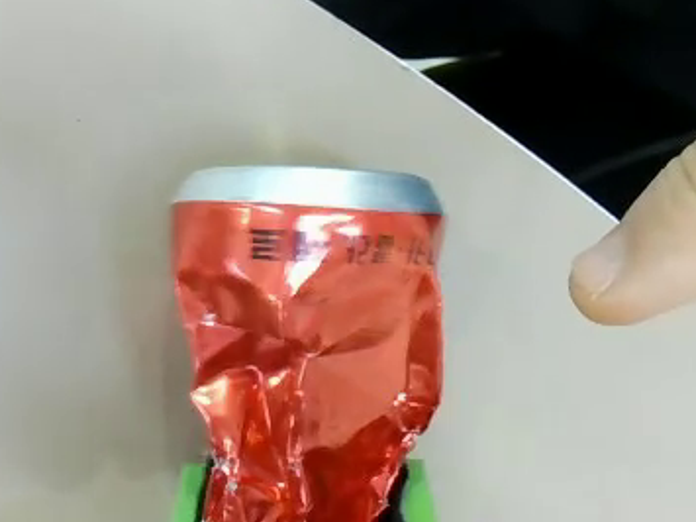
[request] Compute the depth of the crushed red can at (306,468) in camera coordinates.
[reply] 120 millimetres
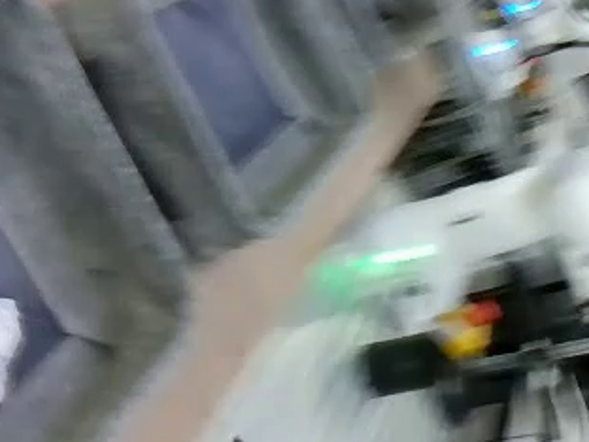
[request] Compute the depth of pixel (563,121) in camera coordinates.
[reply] 2432 millimetres
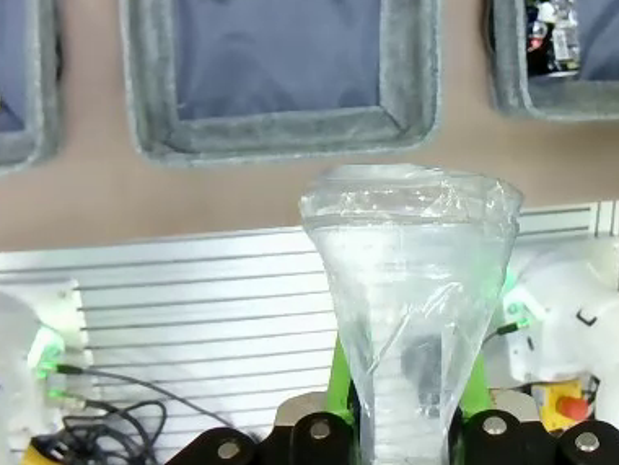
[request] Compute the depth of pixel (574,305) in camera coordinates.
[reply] 726 millimetres
